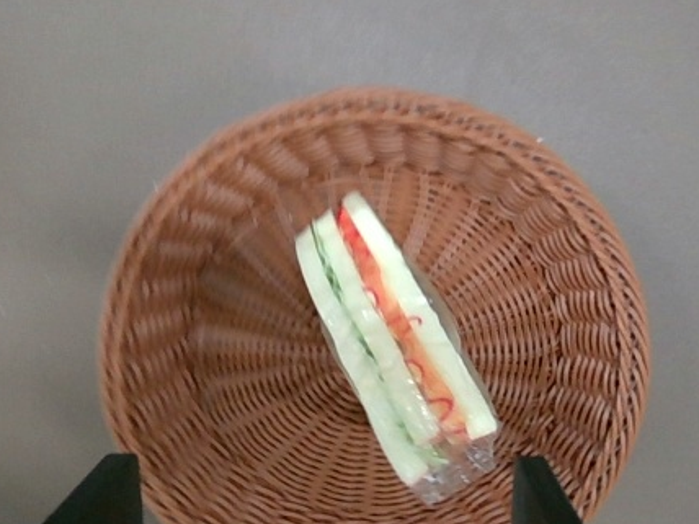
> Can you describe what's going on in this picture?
A round, brown woven basket sits on a plain grey surface, seen from above. Inside it lies a sandwich in clear plastic, with layers of white bread and green and reddish-orange fillings. Two dark gripper fingers show at the bottom edge of the view.
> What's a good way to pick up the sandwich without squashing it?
Grip it gently across its narrow width with light, even pressure, since the bread looks soft.
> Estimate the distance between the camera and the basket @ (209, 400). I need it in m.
About 0.388 m
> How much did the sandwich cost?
I can't tell the price of the sandwich from this photo.
